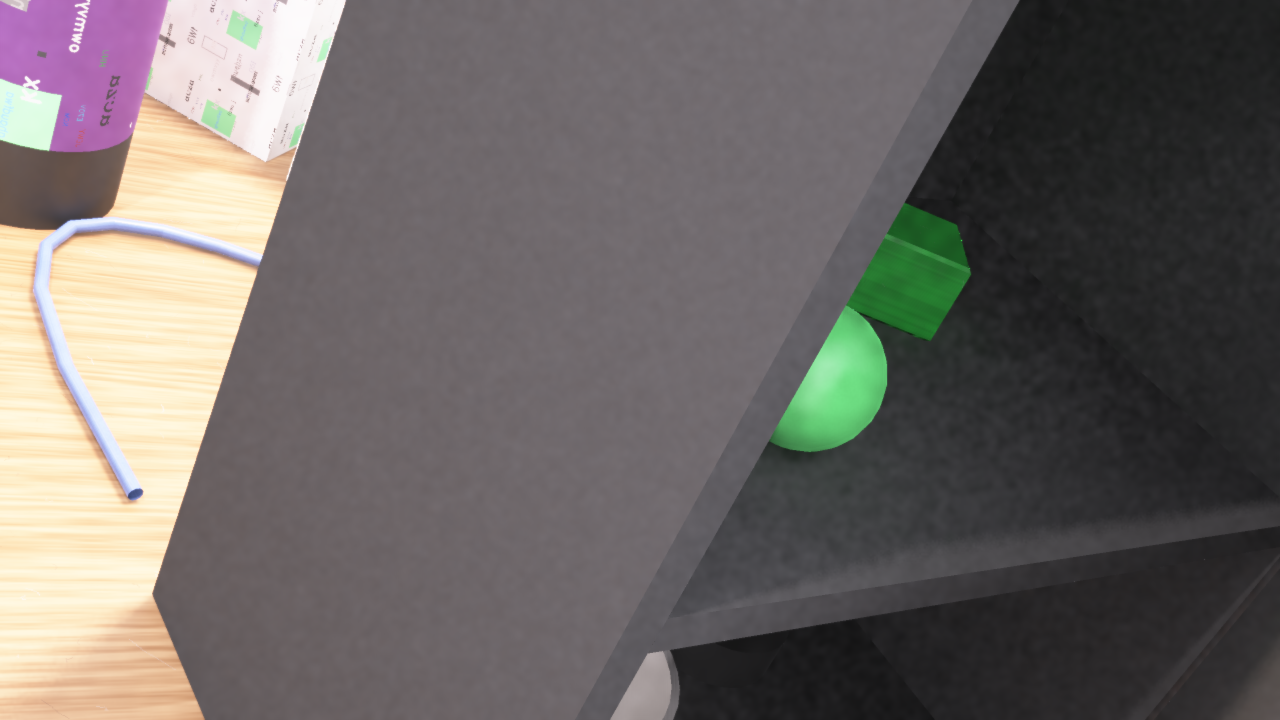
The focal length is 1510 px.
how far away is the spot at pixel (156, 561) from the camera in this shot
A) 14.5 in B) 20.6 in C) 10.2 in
B
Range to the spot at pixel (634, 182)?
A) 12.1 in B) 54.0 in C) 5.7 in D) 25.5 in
A
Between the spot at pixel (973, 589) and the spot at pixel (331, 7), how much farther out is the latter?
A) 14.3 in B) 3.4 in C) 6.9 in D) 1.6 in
A
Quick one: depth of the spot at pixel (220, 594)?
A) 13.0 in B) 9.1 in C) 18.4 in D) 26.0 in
C
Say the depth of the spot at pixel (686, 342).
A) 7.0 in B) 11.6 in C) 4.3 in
B
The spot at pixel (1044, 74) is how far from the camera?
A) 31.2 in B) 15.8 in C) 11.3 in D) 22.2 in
D
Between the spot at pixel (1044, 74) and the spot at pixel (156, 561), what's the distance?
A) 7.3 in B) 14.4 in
B
